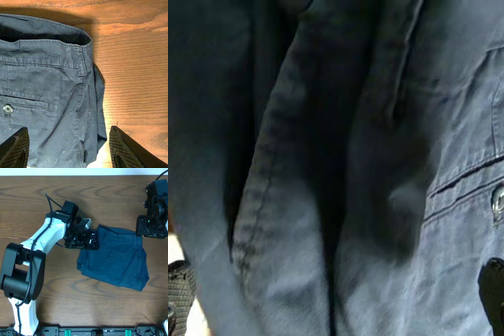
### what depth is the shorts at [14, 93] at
~23.1 cm.

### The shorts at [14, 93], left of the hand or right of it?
Left.

